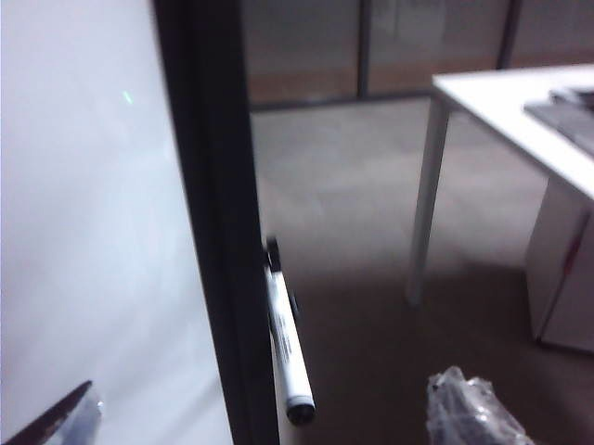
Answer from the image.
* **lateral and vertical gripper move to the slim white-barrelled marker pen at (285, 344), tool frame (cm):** 0.4 left / 11.3 down
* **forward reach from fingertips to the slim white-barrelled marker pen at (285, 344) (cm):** 11.4
